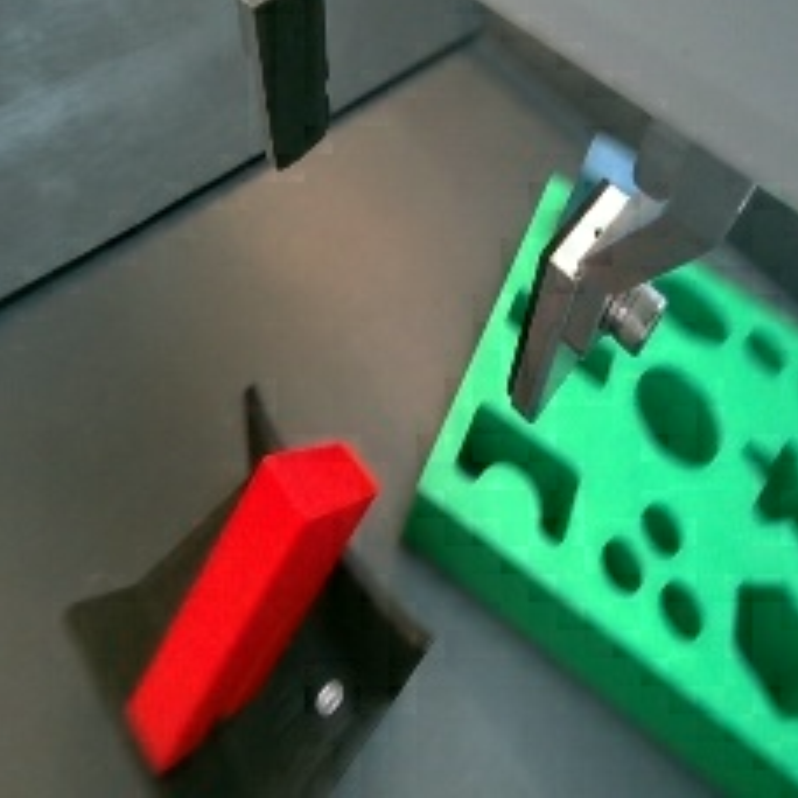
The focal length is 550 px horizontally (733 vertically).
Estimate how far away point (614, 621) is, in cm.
26.2
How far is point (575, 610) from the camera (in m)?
0.264
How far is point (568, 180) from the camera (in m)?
0.491
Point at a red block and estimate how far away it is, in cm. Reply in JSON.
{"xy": [295, 516], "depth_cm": 18.6}
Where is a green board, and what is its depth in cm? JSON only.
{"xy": [663, 530], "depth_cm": 29.9}
